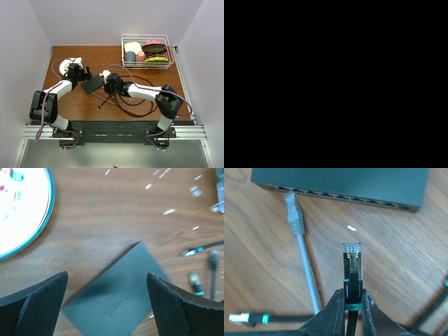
measured distance the black plug located at column 352, row 262 to point column 369, row 263 (centimeters)	8.6
measured distance point column 383, row 274 to point column 427, row 240 (centimeters)	5.4
measured distance point column 346, row 237 to point column 256, row 253 (centimeters)	9.8
measured distance point column 289, row 216 to point column 271, row 281 (centimeters)	7.0
sensor-to-point column 346, row 237 distance (centimeters)	21.8
point column 383, row 274/the black plug located at column 352, row 262 farther from lens	point column 383, row 274
